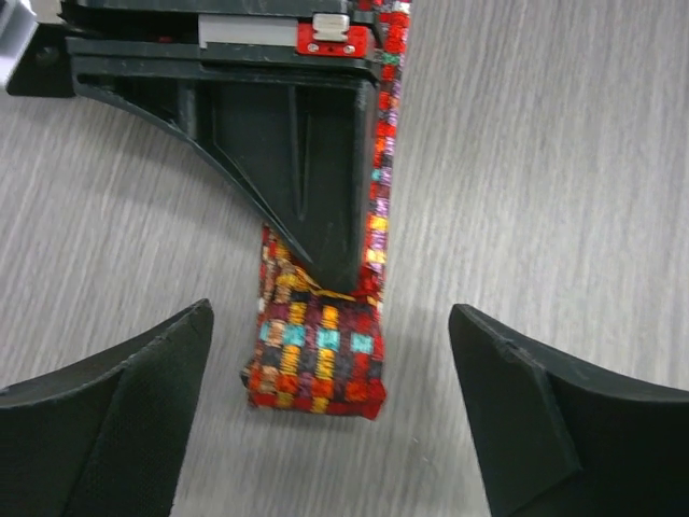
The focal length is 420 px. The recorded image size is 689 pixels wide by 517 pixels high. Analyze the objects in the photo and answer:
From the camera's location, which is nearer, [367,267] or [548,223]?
[367,267]

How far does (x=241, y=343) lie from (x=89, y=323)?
0.07 metres

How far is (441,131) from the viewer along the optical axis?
194 mm

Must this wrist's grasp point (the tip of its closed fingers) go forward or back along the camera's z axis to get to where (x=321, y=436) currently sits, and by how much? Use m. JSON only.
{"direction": "forward", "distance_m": 0.019}

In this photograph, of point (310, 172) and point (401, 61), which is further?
point (401, 61)

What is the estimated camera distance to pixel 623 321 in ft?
0.58

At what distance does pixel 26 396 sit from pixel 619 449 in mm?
96

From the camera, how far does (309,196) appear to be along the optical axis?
0.15m

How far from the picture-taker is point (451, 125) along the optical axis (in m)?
0.19

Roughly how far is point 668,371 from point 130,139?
25.5cm

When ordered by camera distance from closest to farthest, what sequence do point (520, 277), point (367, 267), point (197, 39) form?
point (197, 39) < point (367, 267) < point (520, 277)

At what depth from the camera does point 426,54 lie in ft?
0.66

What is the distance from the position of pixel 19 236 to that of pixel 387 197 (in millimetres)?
161

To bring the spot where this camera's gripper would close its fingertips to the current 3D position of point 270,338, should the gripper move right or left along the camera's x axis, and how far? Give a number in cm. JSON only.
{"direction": "left", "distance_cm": 2.2}

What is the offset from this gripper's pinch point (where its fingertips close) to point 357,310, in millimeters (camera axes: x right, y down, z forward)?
(8, 0, 4)

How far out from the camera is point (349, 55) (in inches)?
4.51

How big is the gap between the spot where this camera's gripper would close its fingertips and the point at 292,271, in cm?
2.4

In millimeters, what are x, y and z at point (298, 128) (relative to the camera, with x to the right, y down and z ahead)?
(-15, -44, 139)

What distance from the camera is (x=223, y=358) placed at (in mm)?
174

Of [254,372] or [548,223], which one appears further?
[548,223]

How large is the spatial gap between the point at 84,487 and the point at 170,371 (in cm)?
3.9

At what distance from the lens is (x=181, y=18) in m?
0.12

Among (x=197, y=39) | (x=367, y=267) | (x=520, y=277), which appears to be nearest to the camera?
(x=197, y=39)

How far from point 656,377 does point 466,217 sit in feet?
0.34

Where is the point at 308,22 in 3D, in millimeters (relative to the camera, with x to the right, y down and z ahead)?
(-10, -64, 113)

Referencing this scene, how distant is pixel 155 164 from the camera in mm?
190

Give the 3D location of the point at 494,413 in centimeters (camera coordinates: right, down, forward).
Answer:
(4.0, 4.0, 11.2)
